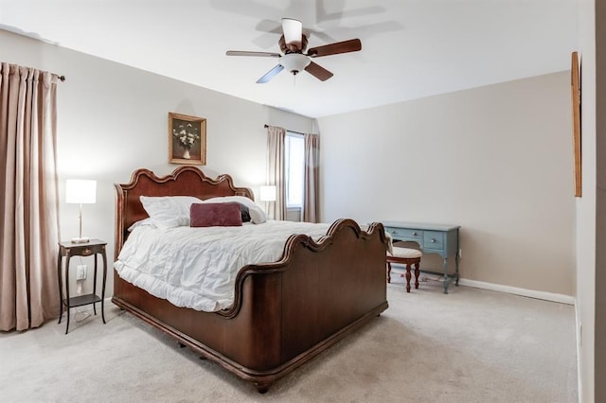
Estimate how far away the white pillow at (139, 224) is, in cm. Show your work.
Edge pixels: (127, 230), (155, 225)
Actual span ≈ 29.8 cm
Span in the image = √((155 − 127)² + (230 − 225)²) = 28 px
Focal length ≈ 330 px
Distance from the camera = focal length × actual span ÷ span in the image = 330 × 29.8 ÷ 28 = 351.2 cm
